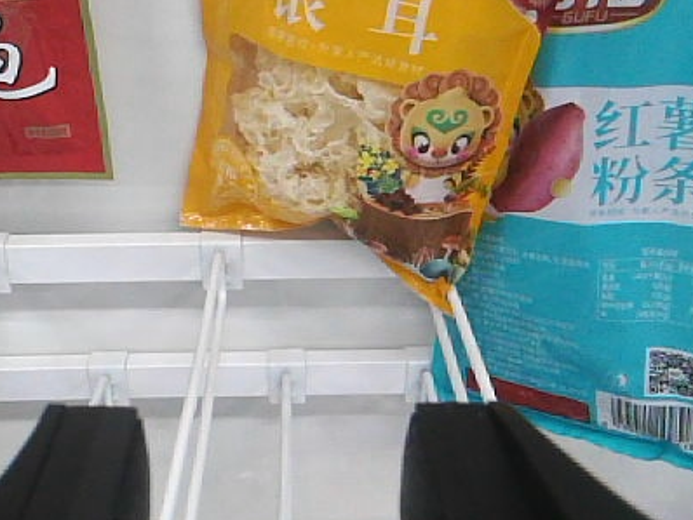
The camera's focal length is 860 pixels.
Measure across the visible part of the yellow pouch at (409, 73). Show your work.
Real size ≈ 17.6 cm
Edges: (208, 63), (524, 79)
Size in pixels = √((524 − 208)² + (79 − 63)²) = 316 px
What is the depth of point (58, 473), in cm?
9.2
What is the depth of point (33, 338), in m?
0.602
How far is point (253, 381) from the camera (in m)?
0.593
